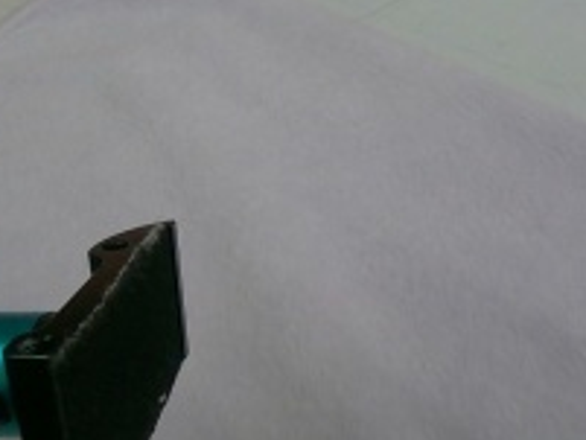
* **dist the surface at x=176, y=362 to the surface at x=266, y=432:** 6 centimetres.
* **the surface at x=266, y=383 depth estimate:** 17 centimetres.
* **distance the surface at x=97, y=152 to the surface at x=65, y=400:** 19 centimetres.
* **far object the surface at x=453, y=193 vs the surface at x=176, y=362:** The surface at x=453, y=193.
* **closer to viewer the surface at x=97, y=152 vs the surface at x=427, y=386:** The surface at x=427, y=386.
